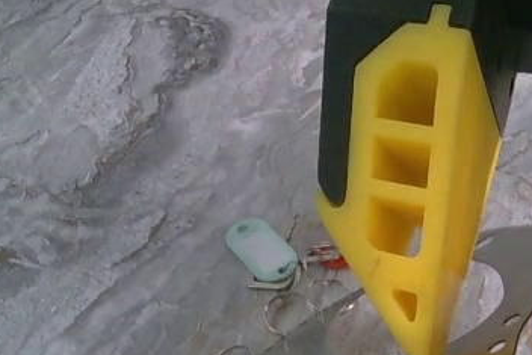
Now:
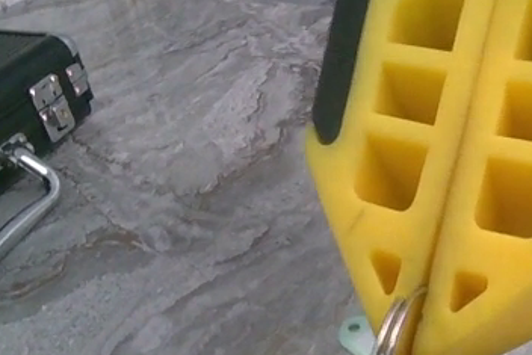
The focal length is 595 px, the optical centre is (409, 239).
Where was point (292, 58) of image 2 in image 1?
[156, 9]
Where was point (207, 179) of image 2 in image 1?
[85, 168]
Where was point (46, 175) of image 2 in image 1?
out of view
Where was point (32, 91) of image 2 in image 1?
out of view
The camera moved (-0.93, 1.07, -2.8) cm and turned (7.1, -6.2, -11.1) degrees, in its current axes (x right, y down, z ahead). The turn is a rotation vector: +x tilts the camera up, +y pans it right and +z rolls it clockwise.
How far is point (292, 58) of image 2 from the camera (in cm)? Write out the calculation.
Same point in image 1: (156, 9)
Lens distortion: small
With the camera's turn undone = (156, 9) rotated by (-7.1, 6.2, 11.1) degrees = (275, 62)
Shift in x = 275 - 292 = -17 px
Pixels from centre = 275 - 409 = -134 px
Depth = (focal length · move right - pixels from centre · move ahead) / shift = (595 · (-0.93) - (-134) · (-2.8)) / (-17) = (-553.35 - 375.2) / (-17) = -928.55 / (-17) = 54.6 cm
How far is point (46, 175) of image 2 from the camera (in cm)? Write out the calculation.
Same point in image 1: out of view, so can't triangulate
Depth ≈ 36.8 cm
